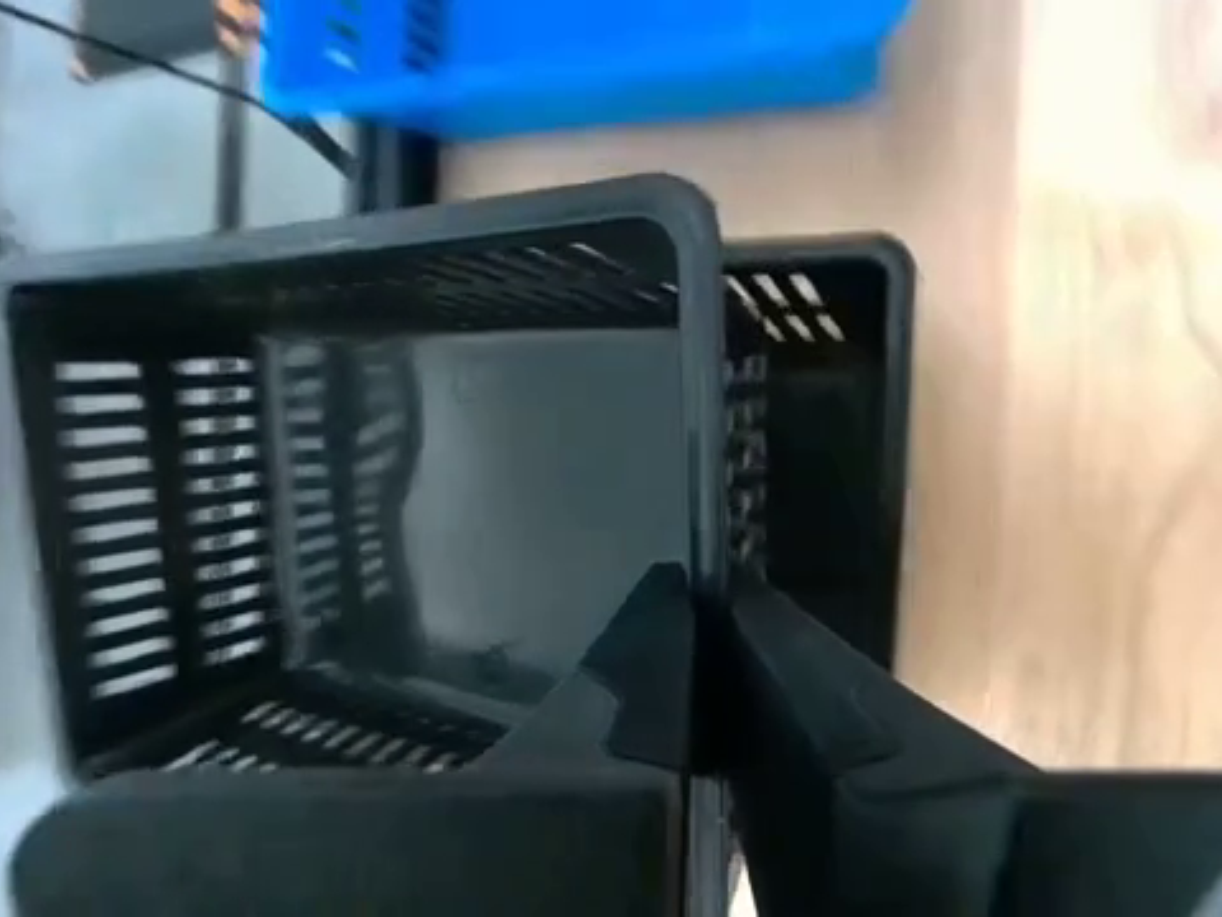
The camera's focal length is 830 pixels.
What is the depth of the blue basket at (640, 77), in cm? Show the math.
Physical size ≈ 13.5 cm
Opposite edges: (263, 68), (879, 68)
Apparent size = 879 − 263 = 616 px
Distance = focal length × physical size / apparent size = 830 × 13.5 / 616 = 18.2 cm
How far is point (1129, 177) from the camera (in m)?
0.165
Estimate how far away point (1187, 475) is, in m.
0.162
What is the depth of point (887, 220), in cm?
18.6
